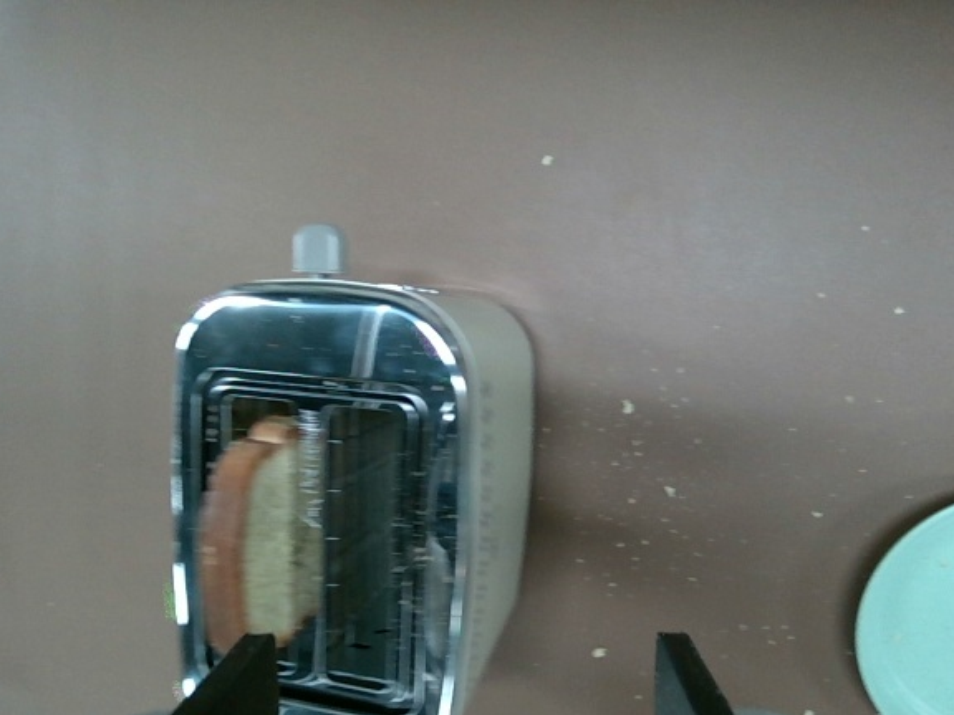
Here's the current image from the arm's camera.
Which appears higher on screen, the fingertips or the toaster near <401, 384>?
The toaster near <401, 384>
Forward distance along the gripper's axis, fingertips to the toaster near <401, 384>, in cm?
12.6 centimeters
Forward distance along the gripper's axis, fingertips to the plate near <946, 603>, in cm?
24.7 centimeters
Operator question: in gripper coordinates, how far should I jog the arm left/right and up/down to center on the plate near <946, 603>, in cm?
29.7 centimeters right; 9.0 centimeters down
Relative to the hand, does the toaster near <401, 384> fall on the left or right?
Left
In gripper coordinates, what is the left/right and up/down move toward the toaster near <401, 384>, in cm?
3.7 centimeters left; 6.0 centimeters up
